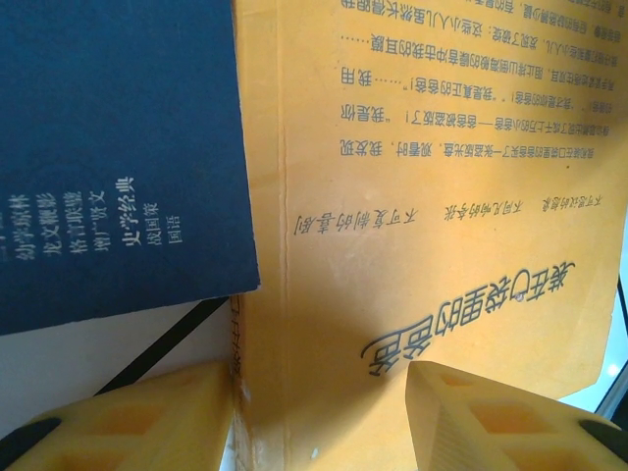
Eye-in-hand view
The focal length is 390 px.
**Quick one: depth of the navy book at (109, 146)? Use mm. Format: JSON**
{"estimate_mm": 58}

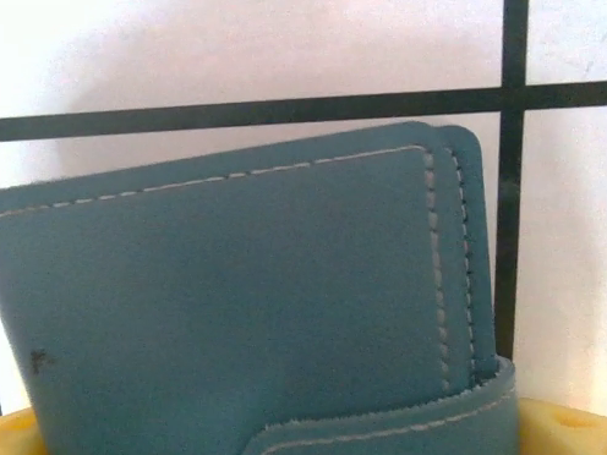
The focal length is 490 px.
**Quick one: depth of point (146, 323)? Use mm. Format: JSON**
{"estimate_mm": 65}

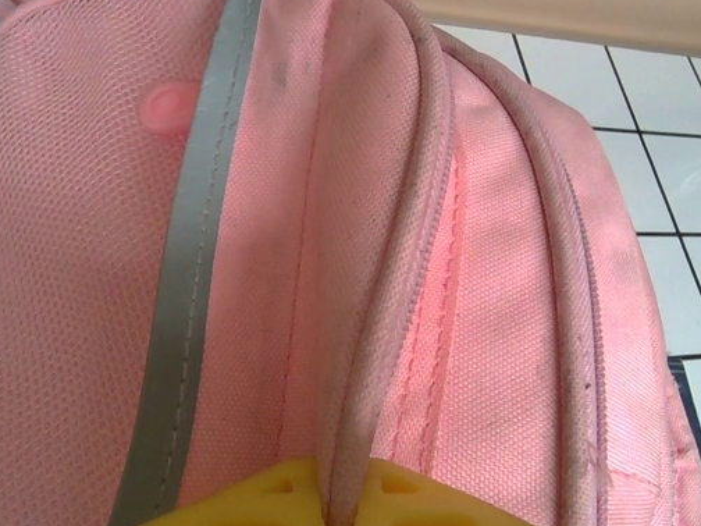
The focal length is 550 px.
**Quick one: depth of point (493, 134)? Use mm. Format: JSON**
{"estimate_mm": 124}

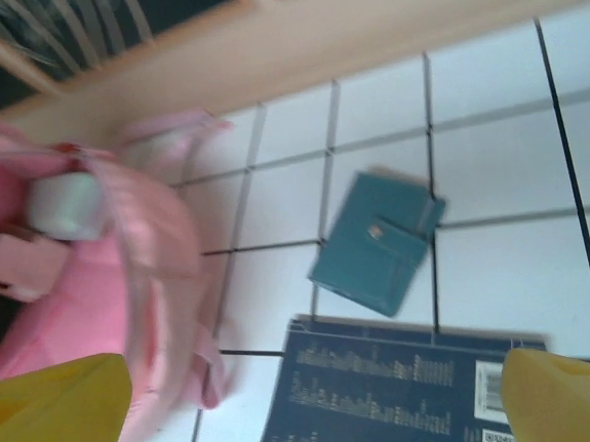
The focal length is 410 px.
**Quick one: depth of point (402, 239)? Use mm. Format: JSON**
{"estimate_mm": 313}

